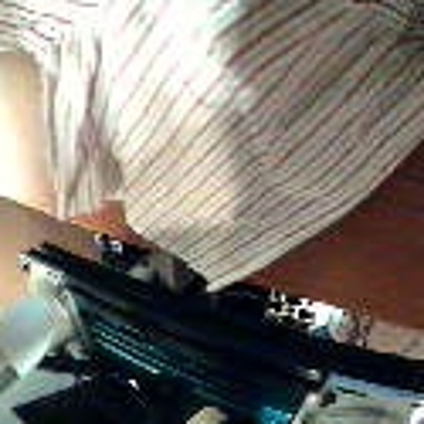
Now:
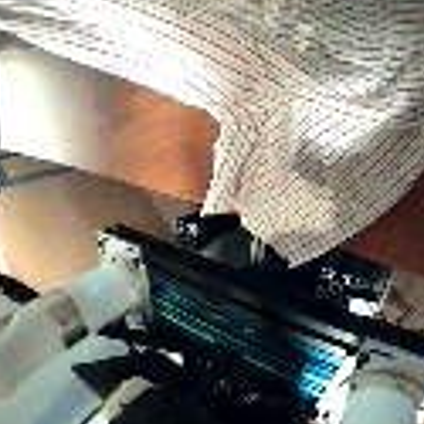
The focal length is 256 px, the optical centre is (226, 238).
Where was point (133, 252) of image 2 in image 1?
[57, 278]
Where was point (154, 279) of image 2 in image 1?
[83, 307]
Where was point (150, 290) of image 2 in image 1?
[82, 318]
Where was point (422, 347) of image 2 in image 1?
[395, 377]
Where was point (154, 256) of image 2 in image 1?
[78, 281]
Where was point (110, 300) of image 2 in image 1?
[38, 335]
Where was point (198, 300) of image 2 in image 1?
[132, 330]
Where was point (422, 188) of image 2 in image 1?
[407, 193]
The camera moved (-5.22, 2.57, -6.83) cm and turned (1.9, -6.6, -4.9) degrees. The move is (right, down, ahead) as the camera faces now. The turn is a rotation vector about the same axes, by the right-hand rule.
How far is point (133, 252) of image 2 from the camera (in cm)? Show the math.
Same point in image 1: (57, 278)
Lens distortion: too large to triangulate
Depth ≈ 42.2 cm
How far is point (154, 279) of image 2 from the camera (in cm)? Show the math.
Same point in image 1: (83, 307)
Lens distortion: too large to triangulate
Depth ≈ 42.7 cm
